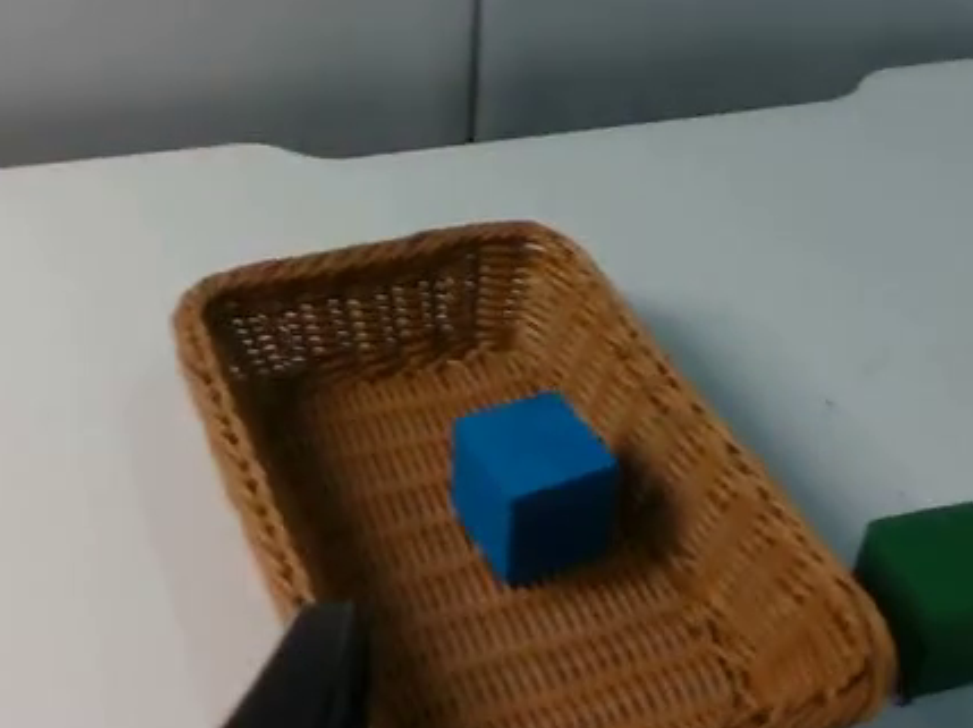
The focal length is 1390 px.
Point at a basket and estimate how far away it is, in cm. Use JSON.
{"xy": [364, 266], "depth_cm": 64.9}
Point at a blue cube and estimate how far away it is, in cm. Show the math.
Pixel: (536, 488)
Edge pixels: (500, 404), (572, 566)
Span in pixels = √((572 − 500)² + (566 − 404)²) = 177 px
Actual span ≈ 7.2 cm
Distance = focal length × actual span / span in pixels = 1390 × 7.2 / 177 = 56.5 cm
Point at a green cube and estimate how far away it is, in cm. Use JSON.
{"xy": [949, 595], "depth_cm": 52.2}
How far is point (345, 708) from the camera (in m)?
0.09
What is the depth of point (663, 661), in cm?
54.2
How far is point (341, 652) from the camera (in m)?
0.10
